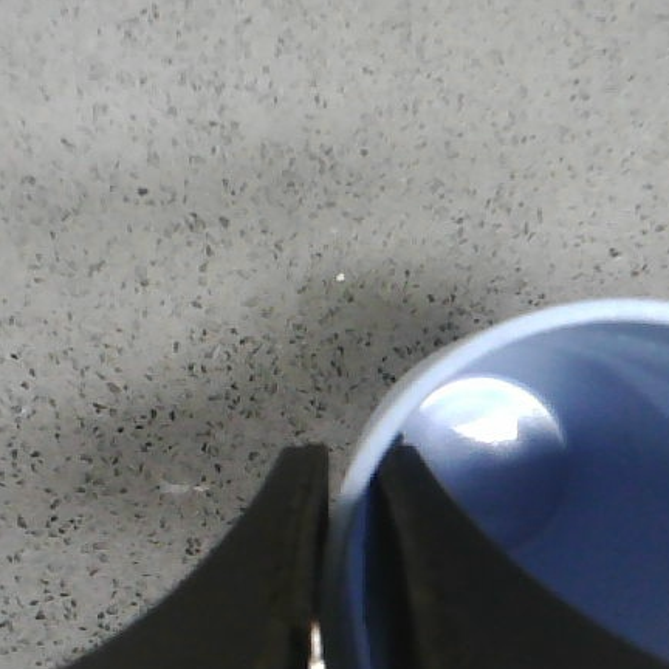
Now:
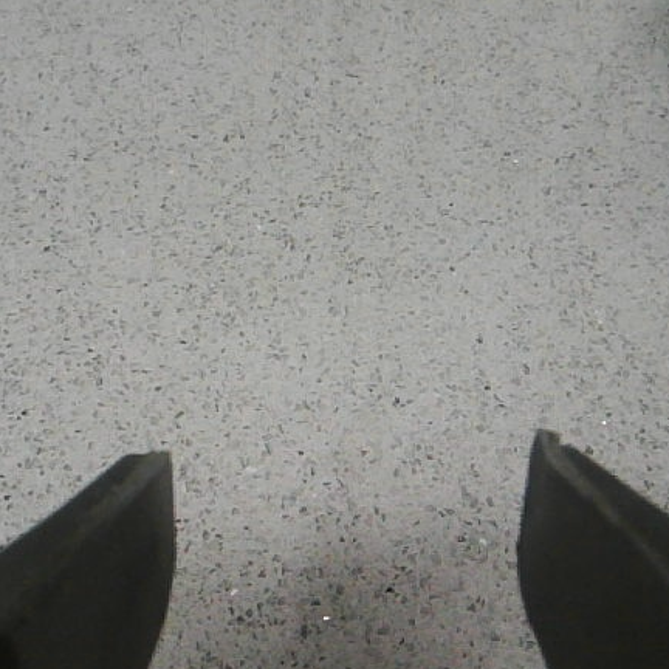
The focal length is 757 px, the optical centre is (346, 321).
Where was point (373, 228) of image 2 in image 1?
out of view
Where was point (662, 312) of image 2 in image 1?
out of view
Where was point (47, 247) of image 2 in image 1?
out of view
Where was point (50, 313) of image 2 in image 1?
out of view
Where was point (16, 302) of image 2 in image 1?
out of view
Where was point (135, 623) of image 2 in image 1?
on the gripper
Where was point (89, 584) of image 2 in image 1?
on the gripper
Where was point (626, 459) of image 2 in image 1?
out of view
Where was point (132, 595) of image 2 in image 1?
on the gripper
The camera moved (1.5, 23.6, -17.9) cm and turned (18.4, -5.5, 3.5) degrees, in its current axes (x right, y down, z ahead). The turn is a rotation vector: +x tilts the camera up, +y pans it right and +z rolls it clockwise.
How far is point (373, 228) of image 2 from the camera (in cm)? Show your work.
Same point in image 1: out of view, so can't triangulate
Depth by eye ≈ 31.1 cm
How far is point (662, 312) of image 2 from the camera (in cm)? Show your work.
Same point in image 1: out of view, so can't triangulate
Depth by eye ≈ 29.3 cm
